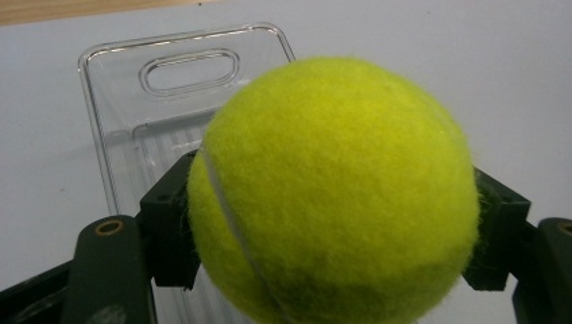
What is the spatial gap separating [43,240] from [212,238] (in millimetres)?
176

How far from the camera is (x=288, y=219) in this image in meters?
0.056

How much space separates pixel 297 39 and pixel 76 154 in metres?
0.197

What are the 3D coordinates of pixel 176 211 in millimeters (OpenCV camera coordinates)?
(-27, 12, 72)

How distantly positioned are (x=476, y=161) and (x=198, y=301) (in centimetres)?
24.6

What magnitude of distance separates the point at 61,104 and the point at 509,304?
35.2 cm

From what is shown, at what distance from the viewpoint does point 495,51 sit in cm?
30.7

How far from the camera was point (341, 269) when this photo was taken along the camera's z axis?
54 mm

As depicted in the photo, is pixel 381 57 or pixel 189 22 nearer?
pixel 189 22

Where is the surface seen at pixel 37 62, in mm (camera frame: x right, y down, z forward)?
(-183, -73, 214)

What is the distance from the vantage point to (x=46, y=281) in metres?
0.062

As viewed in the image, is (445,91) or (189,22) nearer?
(189,22)

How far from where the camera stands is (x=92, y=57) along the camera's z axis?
0.435ft

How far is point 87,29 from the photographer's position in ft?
0.755

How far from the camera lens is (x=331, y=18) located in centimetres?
28.0

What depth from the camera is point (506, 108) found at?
0.281 meters

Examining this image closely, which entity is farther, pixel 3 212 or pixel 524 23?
pixel 524 23
